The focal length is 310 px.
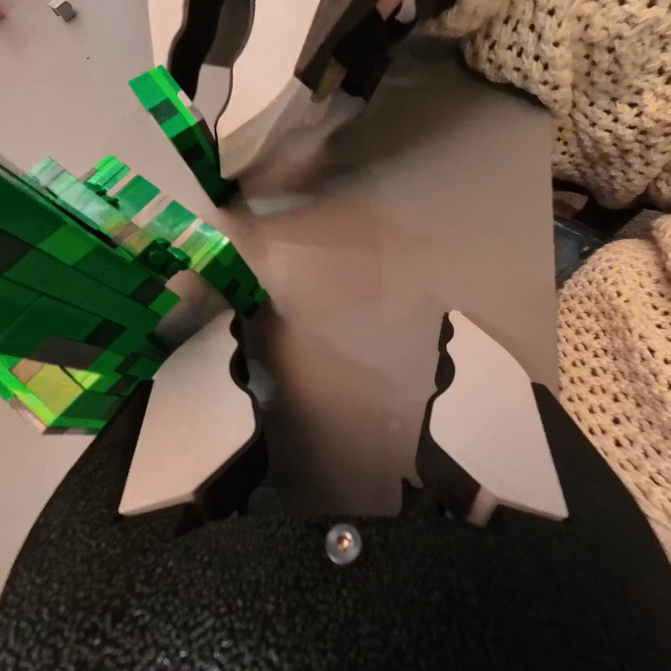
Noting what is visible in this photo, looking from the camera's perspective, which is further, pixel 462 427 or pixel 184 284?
pixel 184 284

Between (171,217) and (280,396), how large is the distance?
3.25 inches

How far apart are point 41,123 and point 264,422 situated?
0.234 meters

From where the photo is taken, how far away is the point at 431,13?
0.150 m

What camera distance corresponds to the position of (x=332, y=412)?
5.34 inches

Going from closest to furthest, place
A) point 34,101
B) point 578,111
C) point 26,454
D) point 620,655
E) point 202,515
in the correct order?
1. point 620,655
2. point 202,515
3. point 26,454
4. point 578,111
5. point 34,101

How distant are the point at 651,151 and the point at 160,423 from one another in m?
0.263

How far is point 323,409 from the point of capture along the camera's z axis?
0.136 meters

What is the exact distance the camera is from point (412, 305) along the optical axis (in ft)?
0.477

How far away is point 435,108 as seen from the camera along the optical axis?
174 mm

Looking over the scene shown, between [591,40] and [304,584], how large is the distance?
0.233 m

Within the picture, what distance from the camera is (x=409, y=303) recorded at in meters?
0.146

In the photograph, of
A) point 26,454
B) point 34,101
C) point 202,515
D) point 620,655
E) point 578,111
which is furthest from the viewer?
point 34,101

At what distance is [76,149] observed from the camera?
184 millimetres

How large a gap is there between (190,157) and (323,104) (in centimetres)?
6.9

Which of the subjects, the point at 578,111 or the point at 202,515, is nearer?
the point at 202,515

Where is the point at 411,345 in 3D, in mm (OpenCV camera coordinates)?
(35, 5, 141)

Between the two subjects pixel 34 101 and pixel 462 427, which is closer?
pixel 462 427

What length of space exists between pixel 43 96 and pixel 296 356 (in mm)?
240

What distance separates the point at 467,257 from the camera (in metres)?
0.150

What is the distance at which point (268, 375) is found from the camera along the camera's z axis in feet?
0.465

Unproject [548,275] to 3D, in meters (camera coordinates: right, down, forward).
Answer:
(0.102, -0.028, 0.144)

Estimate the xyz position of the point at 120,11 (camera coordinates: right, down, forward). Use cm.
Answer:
(-15.0, -22.6, 21.3)
